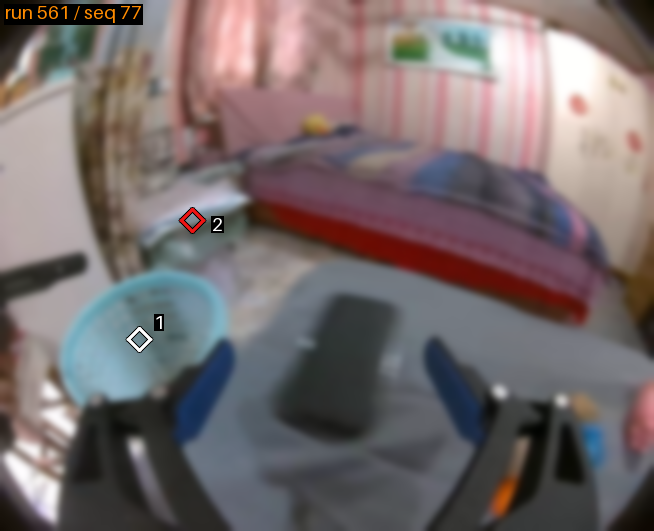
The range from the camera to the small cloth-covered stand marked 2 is 658 mm.
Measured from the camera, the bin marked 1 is 332 mm away.
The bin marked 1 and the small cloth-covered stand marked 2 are 424 mm apart.
